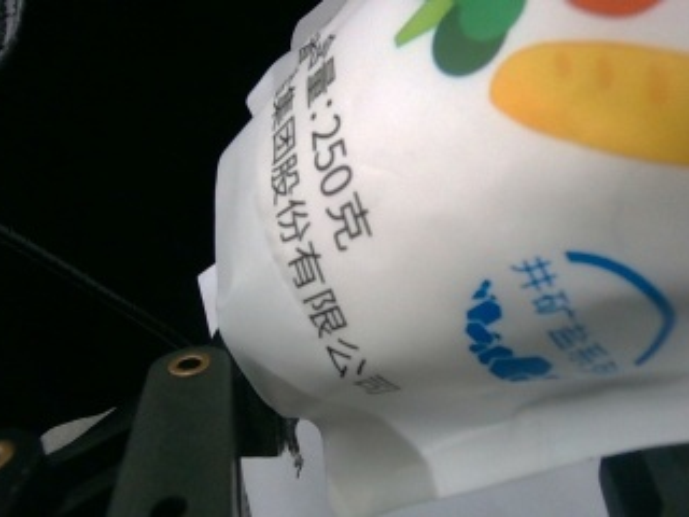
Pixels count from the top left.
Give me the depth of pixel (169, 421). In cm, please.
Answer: Approximately 6.6 cm
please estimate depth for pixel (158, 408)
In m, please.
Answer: Approximately 0.068 m
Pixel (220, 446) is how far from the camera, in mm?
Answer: Approximately 62 mm
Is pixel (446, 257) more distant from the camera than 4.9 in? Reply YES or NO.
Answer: NO
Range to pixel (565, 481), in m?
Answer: Approximately 0.157 m
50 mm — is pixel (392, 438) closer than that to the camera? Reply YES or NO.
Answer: NO
